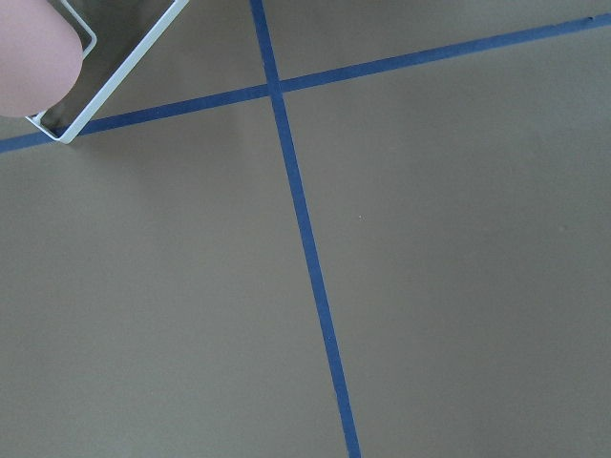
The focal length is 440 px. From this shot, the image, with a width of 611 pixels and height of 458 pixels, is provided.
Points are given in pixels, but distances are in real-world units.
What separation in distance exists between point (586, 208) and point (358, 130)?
0.198 m

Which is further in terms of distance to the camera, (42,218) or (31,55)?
(42,218)

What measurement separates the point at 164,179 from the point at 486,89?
0.269 m

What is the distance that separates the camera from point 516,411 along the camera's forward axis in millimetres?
364

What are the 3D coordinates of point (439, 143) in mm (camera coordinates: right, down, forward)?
(108, -71, 359)

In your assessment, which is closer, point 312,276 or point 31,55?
point 31,55

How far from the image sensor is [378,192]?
0.359 m

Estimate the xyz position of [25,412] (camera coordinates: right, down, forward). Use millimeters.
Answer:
(-223, 144, 351)

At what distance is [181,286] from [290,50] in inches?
8.19

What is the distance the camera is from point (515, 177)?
0.362 meters

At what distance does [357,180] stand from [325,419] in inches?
7.66

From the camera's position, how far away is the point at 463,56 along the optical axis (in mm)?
359

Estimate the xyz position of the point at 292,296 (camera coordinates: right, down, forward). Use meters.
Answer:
(-0.011, 0.052, 0.357)

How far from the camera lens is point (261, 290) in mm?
356

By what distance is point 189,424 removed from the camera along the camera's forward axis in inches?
14.00

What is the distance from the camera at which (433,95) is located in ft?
1.177

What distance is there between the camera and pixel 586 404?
36.5 cm

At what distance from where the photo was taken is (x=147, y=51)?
1.153 ft

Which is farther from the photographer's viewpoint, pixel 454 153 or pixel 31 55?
pixel 454 153

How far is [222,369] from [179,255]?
9.8 centimetres

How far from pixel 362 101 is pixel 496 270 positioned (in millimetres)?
175
